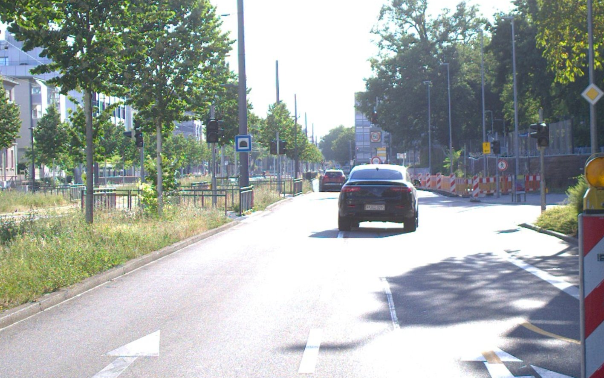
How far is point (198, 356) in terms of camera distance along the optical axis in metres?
12.1

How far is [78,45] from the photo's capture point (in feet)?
90.6

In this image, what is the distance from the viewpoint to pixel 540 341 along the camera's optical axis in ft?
44.6

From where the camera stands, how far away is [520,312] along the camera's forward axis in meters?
16.3

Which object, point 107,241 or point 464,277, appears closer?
point 464,277

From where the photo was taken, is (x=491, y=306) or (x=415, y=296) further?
(x=415, y=296)

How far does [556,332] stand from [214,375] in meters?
4.38

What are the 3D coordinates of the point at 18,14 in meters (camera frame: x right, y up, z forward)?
(-3.21, 1.96, 16.54)

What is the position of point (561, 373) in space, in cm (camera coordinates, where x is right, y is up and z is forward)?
(203, -144, 1149)

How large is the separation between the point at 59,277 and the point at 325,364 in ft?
23.2

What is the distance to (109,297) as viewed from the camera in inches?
698

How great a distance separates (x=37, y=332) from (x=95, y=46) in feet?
44.0

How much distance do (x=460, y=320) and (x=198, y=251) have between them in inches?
505

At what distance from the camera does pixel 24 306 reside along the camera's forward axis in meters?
15.5

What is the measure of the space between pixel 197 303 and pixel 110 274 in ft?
11.3

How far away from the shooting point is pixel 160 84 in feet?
118

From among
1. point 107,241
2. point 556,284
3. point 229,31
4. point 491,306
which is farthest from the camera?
point 229,31

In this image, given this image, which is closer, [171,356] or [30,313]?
[171,356]

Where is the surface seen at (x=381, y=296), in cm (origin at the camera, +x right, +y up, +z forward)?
(98, -132, 1807)

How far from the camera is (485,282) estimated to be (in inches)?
800

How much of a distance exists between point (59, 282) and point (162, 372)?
6.28 m

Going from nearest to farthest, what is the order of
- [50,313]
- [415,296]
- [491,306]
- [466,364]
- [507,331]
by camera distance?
[466,364] < [507,331] < [50,313] < [491,306] < [415,296]

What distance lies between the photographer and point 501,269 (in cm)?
2327
